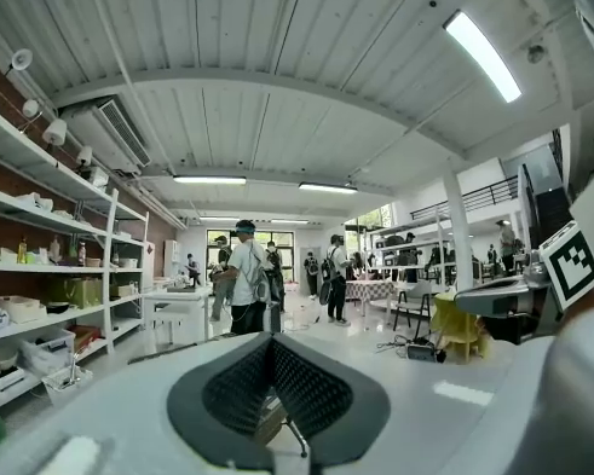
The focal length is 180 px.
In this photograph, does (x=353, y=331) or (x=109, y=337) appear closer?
(x=109, y=337)

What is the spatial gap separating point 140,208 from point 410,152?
5.288 meters

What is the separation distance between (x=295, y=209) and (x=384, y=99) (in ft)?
12.179

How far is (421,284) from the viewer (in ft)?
8.746

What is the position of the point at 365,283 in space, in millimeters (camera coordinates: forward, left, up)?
(2968, -1160, -755)

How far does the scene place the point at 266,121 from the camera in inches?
81.73

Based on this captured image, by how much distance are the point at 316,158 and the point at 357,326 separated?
9.665ft

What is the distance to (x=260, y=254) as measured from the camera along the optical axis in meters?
1.645

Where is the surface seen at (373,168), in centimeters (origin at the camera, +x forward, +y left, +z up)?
(331.5, -145.9, 129.7)

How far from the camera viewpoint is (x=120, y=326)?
157.7 cm

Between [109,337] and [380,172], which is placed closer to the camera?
[109,337]

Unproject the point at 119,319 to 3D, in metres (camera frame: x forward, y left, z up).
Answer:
(1.805, 2.598, -1.235)

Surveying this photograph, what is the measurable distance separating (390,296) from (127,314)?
4.388 metres

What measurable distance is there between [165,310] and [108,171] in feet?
7.489

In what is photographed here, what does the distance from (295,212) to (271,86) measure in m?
3.900

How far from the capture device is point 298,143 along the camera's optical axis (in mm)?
2563

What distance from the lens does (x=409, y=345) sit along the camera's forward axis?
1.739 metres

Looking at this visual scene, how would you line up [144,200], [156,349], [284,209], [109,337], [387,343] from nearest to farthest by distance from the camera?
[109,337] → [156,349] → [387,343] → [144,200] → [284,209]

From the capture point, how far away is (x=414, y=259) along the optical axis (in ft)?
11.533

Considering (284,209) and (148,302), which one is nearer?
(148,302)

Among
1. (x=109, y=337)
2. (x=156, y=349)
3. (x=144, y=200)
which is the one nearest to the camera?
(x=109, y=337)

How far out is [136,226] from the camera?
2497 millimetres

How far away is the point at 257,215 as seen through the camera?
16.551 feet
